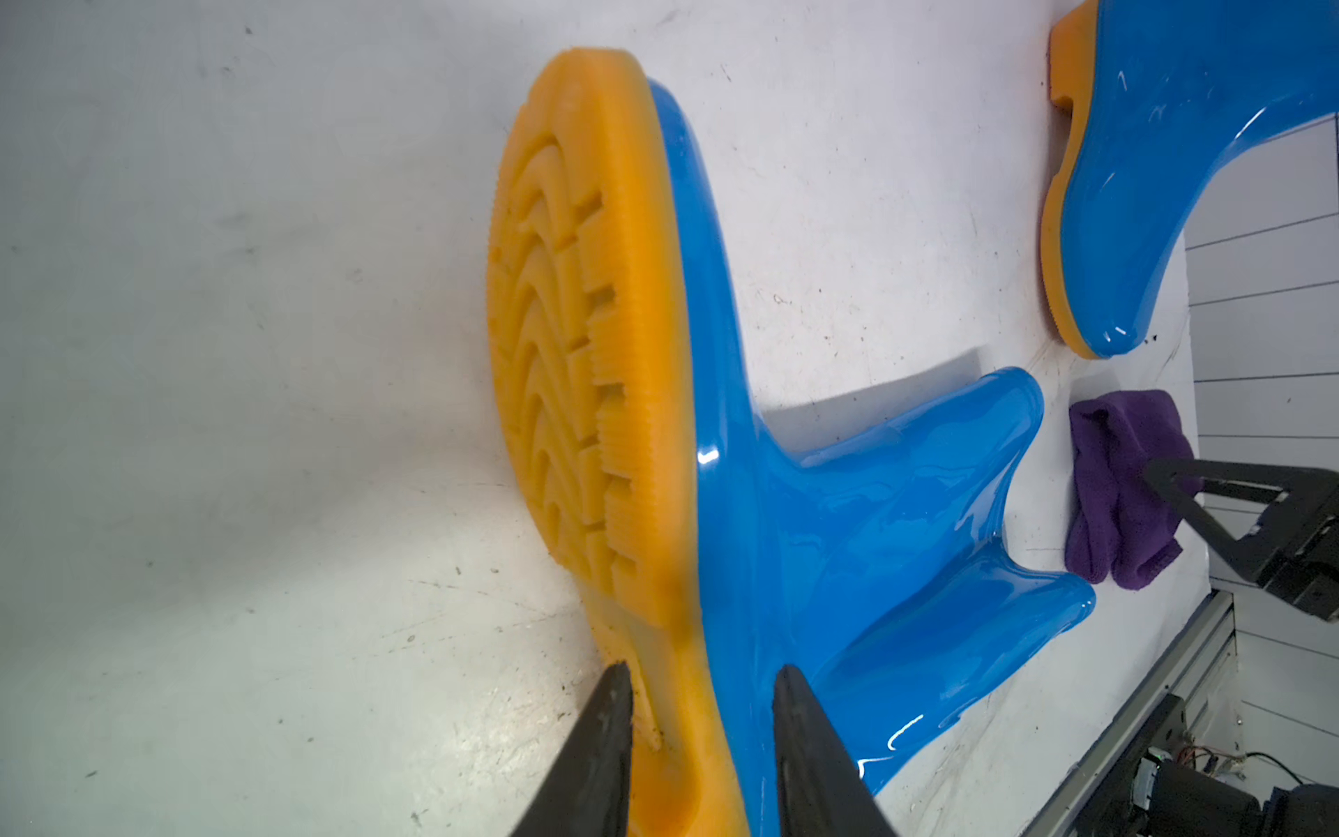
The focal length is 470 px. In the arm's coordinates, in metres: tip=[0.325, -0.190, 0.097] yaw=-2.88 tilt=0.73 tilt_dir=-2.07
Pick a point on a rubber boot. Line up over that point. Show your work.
Rubber boot: at (1178, 79)
Spot straight below the gripper: (566, 582)
Offset right in the picture ~ 0.341 m
Offset up in the picture ~ 0.244 m
Picture right, in the arm's axes = (cos(yaw), sin(yaw)) = (cos(-2.88), sin(-2.88)) = (-0.966, -0.259)
Picture up, in the arm's axes = (-sin(yaw), cos(yaw)) = (0.259, -0.966)
Move = offset right * picture right + offset up * picture up = 0.341 * (-0.966, -0.259) + 0.244 * (0.259, -0.966) = (-0.266, -0.324) m
Target = tip + move = (0.325, -0.190) + (-0.266, -0.324) = (0.059, -0.514) m
Distance to move = sqrt((-0.266)**2 + (-0.324)**2) = 0.419 m
Lined up to begin with (within 0.02 m)? 0.419 >= 0.02, so no
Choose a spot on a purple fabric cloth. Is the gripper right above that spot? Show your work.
Purple fabric cloth: at (1123, 545)
Spot straight below the gripper: (566, 582)
Offset right in the picture ~ 0.385 m
Offset up in the picture ~ -0.025 m (as if seen from straight overhead; perspective puts the point's pixel above the landing spot)
Picture right, in the arm's axes = (cos(yaw), sin(yaw)) = (cos(-2.88), sin(-2.88)) = (-0.966, -0.259)
Picture up, in the arm's axes = (-sin(yaw), cos(yaw)) = (0.259, -0.966)
Move = offset right * picture right + offset up * picture up = 0.385 * (-0.966, -0.259) + (-0.025) * (0.259, -0.966) = (-0.378, -0.076) m
Target = tip + move = (0.325, -0.190) + (-0.378, -0.076) = (-0.053, -0.266) m
Distance to move = sqrt((-0.378)**2 + (-0.076)**2) = 0.386 m
Lined up (within 0.02 m)? 0.386 >= 0.02, so no
